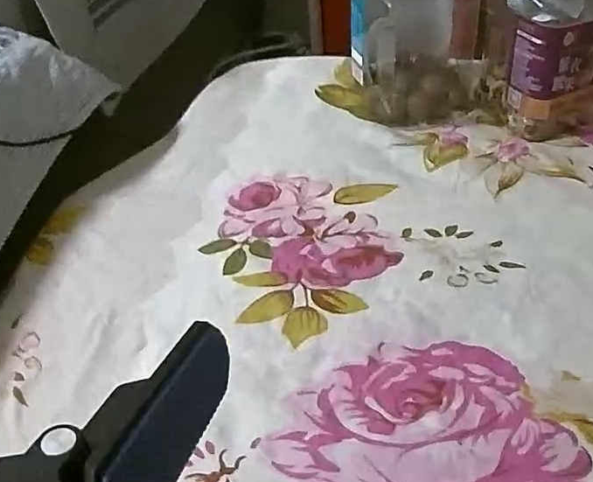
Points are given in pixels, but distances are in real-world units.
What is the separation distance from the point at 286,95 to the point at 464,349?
0.329 m

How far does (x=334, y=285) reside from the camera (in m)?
0.372

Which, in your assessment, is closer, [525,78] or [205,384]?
[205,384]

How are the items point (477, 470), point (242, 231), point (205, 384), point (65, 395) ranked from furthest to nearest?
point (242, 231) > point (65, 395) > point (477, 470) > point (205, 384)

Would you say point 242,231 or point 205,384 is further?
point 242,231

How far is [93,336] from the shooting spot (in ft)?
1.213

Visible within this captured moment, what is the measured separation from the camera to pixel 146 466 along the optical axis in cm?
8.6

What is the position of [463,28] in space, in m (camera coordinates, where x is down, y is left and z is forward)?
(-0.182, -0.138, 0.420)

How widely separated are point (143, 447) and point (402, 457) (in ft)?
0.746

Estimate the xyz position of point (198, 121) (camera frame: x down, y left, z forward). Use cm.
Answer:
(-12.0, 10.6, 54.9)

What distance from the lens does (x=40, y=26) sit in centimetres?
53.8

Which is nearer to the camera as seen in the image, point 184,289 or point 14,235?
point 184,289

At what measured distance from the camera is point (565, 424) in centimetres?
26.9

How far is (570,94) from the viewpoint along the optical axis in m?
0.418

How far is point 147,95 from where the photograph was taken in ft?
2.597

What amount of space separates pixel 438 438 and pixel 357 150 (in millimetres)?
267

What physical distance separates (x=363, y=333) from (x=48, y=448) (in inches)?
10.93

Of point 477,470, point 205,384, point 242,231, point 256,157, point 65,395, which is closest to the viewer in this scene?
point 205,384

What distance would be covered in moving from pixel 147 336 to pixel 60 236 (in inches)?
6.04

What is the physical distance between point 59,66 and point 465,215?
1.362ft

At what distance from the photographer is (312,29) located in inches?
37.98

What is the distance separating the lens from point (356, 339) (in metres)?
0.340

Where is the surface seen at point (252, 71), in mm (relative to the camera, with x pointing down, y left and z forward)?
(-190, 56, 595)
